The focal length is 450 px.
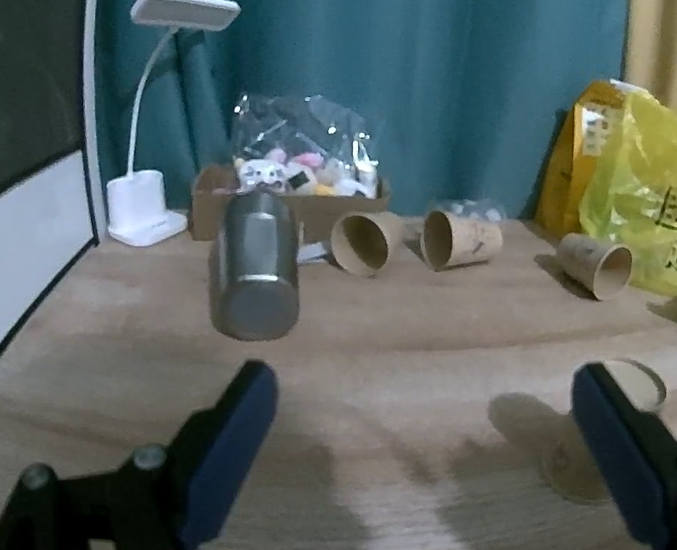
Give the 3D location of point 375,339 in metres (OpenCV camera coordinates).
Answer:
(0.032, 0.058, 0.394)

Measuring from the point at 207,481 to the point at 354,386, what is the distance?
0.265m

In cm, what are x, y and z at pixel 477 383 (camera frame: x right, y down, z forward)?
(10.9, 8.8, 34.0)

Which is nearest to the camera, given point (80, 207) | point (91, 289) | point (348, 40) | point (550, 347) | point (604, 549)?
point (604, 549)

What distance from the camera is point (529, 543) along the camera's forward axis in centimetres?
20.7

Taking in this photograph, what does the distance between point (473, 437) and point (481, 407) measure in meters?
0.033

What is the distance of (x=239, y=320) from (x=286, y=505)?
0.556 feet

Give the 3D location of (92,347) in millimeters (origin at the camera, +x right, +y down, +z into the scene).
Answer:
(-226, 66, 357)

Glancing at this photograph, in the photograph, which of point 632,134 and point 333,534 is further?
point 632,134

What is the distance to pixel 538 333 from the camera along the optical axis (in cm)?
40.1

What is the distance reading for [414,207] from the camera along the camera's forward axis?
69.7cm

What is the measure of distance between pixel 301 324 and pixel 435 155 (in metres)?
0.390

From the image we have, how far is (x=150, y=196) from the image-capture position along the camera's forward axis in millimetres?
561

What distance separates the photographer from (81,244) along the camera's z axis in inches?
20.02

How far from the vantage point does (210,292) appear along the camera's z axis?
1.488 ft

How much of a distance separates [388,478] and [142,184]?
18.82 inches

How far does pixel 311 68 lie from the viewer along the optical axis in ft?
1.847

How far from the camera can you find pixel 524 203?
676mm

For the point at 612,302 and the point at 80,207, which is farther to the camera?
the point at 80,207

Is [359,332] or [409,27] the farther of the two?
[409,27]

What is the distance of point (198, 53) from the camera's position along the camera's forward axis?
515 millimetres

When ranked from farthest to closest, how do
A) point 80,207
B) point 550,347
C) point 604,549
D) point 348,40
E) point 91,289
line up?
point 348,40 > point 80,207 > point 91,289 > point 550,347 > point 604,549

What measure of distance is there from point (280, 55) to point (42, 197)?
1.165 feet
